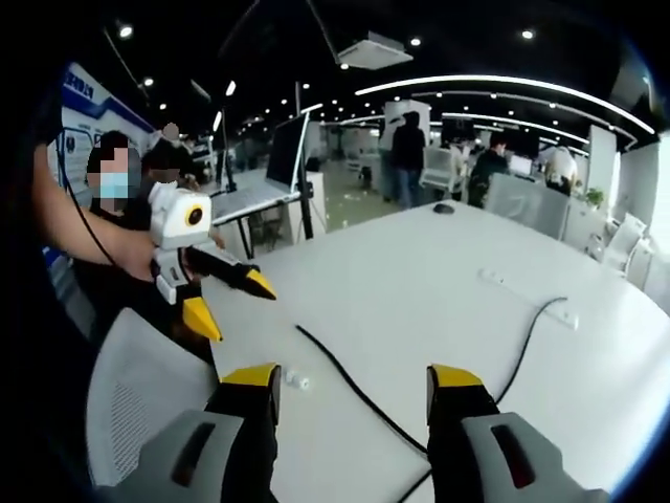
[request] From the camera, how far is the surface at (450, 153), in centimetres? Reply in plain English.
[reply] The z-distance from the camera to the surface at (450, 153) is 233.0 centimetres.
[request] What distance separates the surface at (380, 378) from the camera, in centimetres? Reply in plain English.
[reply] The surface at (380, 378) lies at roughly 27.7 centimetres from the camera.
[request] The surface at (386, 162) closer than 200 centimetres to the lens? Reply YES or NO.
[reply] NO
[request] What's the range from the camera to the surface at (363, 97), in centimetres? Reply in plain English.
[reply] Measured from the camera, the surface at (363, 97) is 413.8 centimetres away.
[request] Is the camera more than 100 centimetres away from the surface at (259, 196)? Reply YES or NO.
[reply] NO
